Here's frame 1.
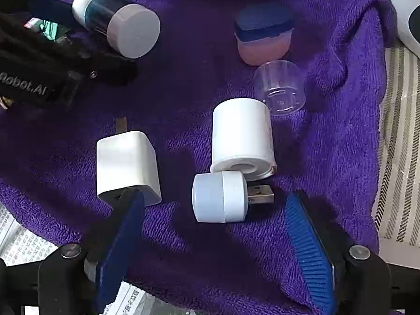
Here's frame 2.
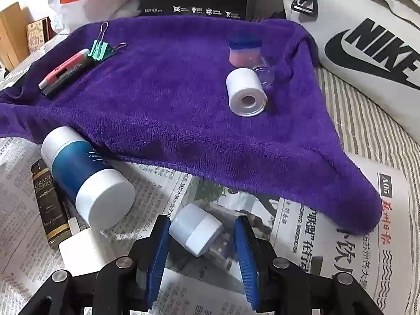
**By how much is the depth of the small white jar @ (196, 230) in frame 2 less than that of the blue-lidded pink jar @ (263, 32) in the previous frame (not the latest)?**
4.9 centimeters

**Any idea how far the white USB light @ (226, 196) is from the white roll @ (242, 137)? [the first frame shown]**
Around 2.6 centimeters

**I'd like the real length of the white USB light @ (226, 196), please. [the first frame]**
Around 3.5 centimeters

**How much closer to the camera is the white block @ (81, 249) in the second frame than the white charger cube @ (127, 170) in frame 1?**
2.9 centimeters

